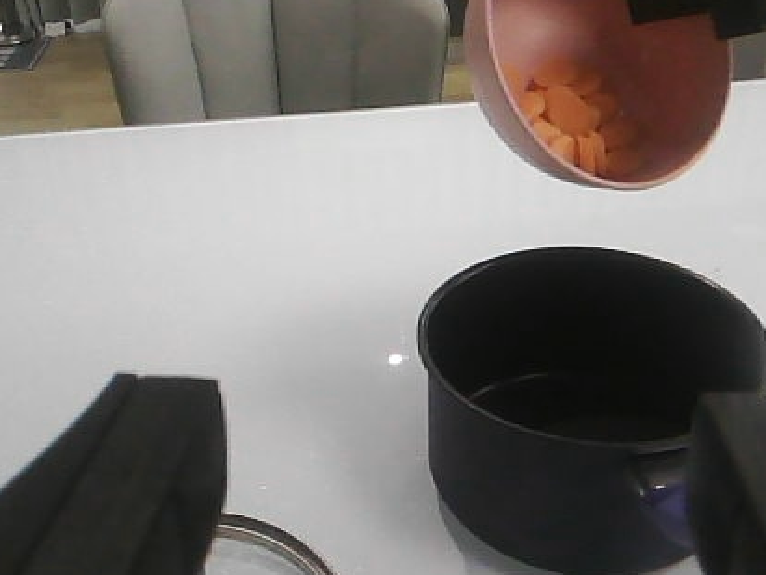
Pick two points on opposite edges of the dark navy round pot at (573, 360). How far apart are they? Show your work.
Actual span ≈ 17.7 cm
Opposite edges: (500, 551), (639, 255)
Span in the image = √((639 − 500)² + (551 − 255)²) = 327 px
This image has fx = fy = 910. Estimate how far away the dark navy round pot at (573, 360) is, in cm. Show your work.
Depth = focal length × actual span / span in the image = 910 × 17.7 / 327 = 49.3 cm
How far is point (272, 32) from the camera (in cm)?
139.9
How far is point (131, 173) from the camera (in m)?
0.823
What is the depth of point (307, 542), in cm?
44.4
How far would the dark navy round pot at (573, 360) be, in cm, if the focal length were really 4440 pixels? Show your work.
Depth = focal length × actual span / span in the image = 4440 × 17.7 / 327 = 240.3 cm
